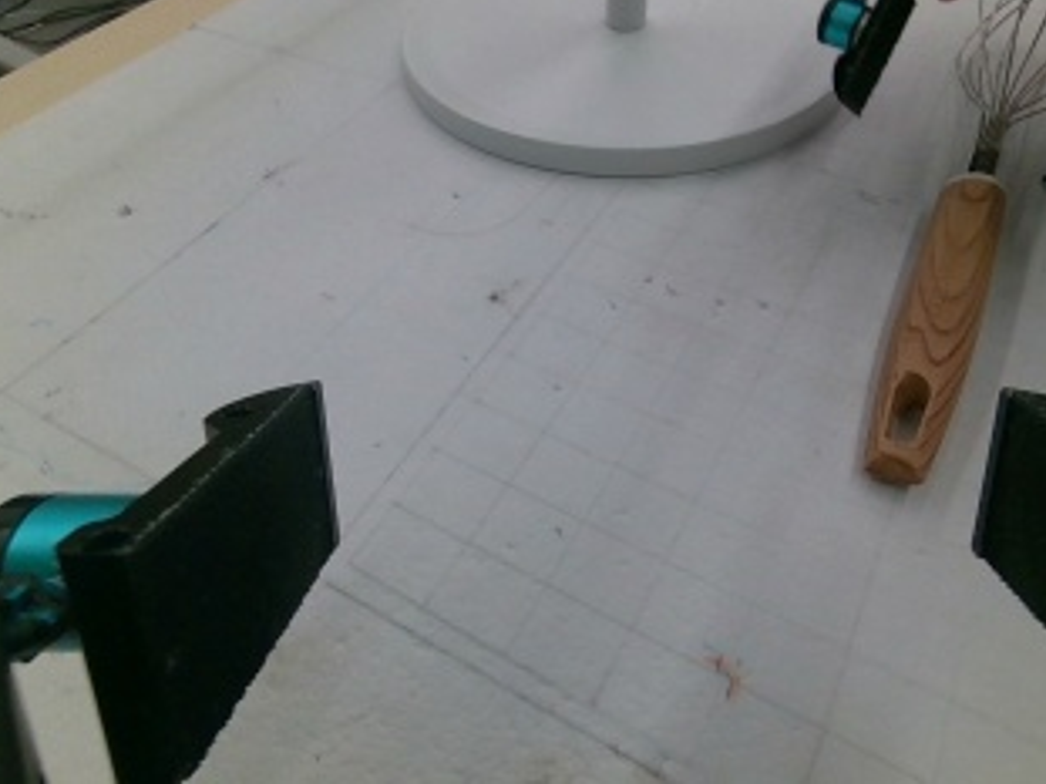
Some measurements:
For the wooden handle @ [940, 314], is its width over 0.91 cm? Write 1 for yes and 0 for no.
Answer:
1
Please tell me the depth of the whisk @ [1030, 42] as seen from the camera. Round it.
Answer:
~35 cm
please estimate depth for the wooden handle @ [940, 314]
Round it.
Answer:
~22 cm
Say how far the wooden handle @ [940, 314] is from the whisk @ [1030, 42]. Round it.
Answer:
~23 cm
